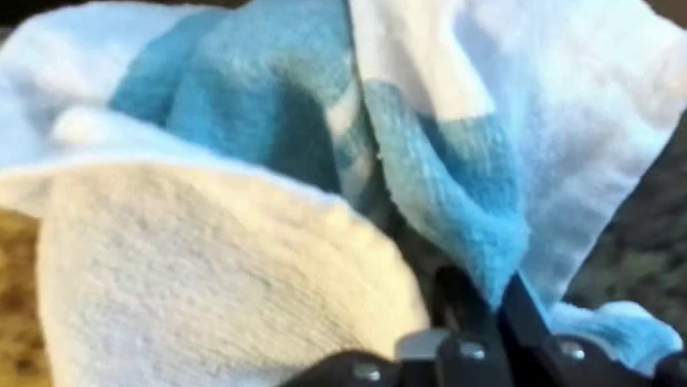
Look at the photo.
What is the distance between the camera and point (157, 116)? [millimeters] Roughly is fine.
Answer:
about 165 mm
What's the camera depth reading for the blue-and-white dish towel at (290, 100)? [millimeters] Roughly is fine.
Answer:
about 163 mm
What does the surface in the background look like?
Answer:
It is a dark, speckled surface that looks brownish at the left.
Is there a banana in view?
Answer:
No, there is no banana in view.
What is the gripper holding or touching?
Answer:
A blue and white cloth
